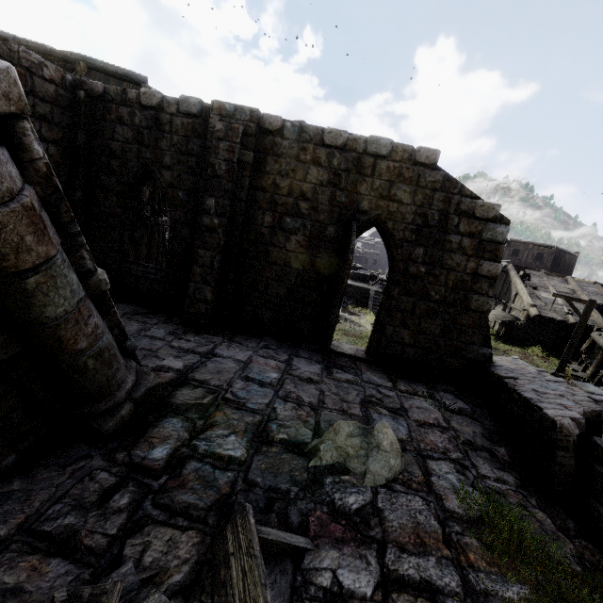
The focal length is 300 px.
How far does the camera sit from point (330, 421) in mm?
5797

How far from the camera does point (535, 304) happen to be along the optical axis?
22203 mm

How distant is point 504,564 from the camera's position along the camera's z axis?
3645mm

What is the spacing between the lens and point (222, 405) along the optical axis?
5.54 metres

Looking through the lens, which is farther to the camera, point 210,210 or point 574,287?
point 574,287

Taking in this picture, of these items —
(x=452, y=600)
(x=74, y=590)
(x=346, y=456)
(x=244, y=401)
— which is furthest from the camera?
(x=244, y=401)

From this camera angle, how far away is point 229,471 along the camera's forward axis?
4.21 metres

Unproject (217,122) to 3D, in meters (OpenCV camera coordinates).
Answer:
(-2.19, -4.64, 7.83)

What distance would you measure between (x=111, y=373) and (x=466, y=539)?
5.22 m

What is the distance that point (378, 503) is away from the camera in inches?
166

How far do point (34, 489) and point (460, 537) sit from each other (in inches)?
207

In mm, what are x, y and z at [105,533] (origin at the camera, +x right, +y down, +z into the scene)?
(-2048, 2433, 3158)

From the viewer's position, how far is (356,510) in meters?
4.05

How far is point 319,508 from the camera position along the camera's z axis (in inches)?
156

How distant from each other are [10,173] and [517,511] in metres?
7.41

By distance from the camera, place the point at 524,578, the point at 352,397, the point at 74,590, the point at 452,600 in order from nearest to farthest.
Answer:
the point at 74,590 → the point at 452,600 → the point at 524,578 → the point at 352,397

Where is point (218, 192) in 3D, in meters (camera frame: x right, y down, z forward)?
(-2.21, -2.89, 8.00)

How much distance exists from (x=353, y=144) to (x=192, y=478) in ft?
26.2

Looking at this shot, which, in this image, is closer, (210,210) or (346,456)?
(346,456)

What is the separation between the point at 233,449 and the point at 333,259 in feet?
18.4

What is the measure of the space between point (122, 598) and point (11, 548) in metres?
1.45

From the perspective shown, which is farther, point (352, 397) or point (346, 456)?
point (352, 397)

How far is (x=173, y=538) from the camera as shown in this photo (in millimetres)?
3254
